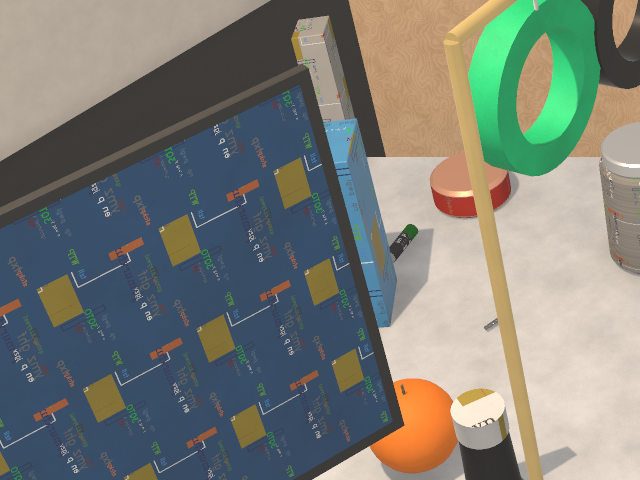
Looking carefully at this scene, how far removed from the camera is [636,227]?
3.854 feet

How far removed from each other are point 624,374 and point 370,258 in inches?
10.03

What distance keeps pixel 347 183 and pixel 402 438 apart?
0.244 meters

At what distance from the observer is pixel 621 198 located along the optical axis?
1164 mm

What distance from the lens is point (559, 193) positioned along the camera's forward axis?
1352 millimetres

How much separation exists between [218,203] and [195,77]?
10.285 ft

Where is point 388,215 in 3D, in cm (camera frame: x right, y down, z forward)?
(7.6, -2.7, 139.3)

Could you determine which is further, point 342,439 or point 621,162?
point 621,162

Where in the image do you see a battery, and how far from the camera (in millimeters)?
(403, 241), 1326 millimeters

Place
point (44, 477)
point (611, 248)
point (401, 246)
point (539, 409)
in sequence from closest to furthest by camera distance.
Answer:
point (44, 477) < point (539, 409) < point (611, 248) < point (401, 246)

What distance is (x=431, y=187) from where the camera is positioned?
4.479 feet

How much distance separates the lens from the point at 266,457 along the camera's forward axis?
0.938 meters

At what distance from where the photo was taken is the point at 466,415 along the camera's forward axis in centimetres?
69.0

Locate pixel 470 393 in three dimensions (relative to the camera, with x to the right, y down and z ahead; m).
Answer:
(0.084, 0.085, 0.703)

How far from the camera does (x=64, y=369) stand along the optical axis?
81.8 cm

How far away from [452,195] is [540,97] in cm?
42.3

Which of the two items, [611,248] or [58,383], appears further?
[611,248]

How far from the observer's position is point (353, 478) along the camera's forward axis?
42.82 inches
